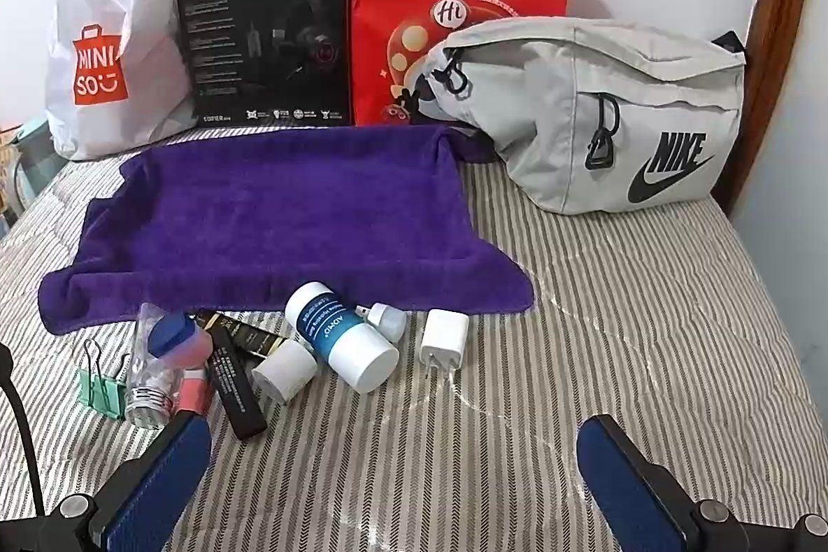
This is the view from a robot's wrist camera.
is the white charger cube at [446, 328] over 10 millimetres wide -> Yes.
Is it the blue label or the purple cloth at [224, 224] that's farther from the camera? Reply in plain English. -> Between the blue label and the purple cloth at [224, 224], the one lying at greater depth is the purple cloth.
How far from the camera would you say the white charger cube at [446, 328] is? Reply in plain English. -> In this image, the depth of the white charger cube at [446, 328] is roughly 271 millimetres.
